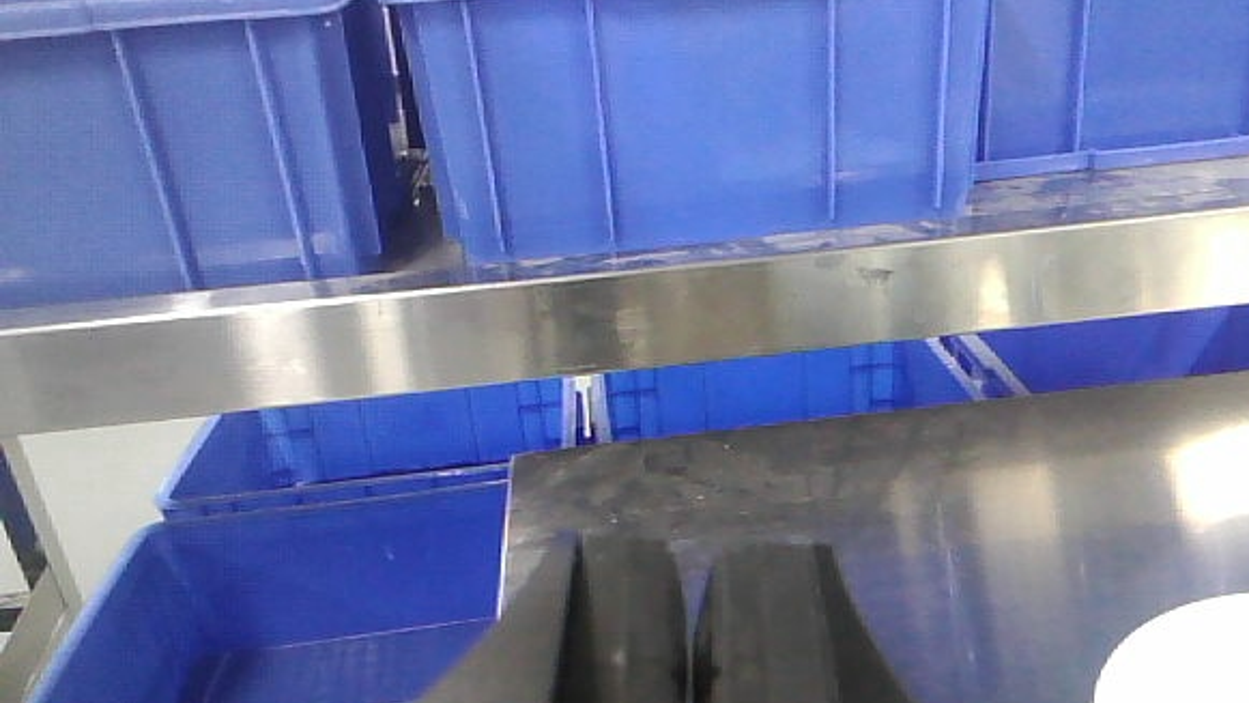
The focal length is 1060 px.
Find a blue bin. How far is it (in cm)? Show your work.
Location: (624, 102)
Edges: (419, 105), (980, 59)
Size in the image = √((980 − 419)² + (105 − 59)²) = 563 px
Real size ≈ 32.6 cm
Depth = focal length × real size / size in the image = 1060 × 32.6 / 563 = 61.4 cm
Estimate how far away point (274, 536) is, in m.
1.119
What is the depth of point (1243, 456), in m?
0.552
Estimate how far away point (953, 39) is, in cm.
61.3
